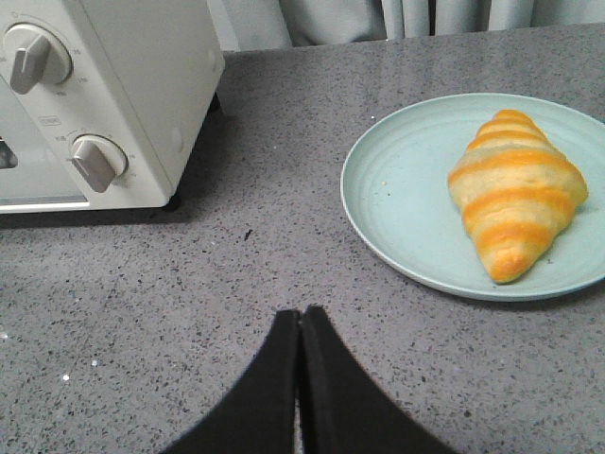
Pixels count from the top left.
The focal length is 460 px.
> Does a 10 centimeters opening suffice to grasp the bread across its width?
Yes.
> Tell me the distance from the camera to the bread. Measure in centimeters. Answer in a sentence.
The distance from the camera to the bread is 28.3 centimeters.
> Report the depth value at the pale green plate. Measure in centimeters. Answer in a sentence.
The depth of the pale green plate is 34.3 centimeters.
